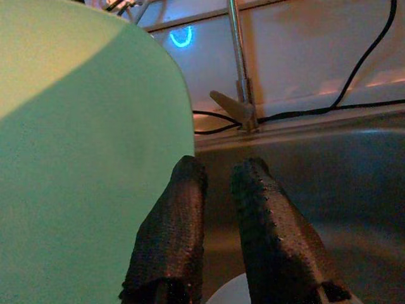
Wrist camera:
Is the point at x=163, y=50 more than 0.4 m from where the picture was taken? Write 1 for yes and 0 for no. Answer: 0
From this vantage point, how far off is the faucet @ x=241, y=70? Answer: Maybe 0.404 m.
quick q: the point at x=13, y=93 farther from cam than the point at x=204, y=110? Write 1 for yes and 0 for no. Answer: 0
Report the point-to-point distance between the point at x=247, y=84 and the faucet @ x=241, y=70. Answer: My estimate is 0.025 m.
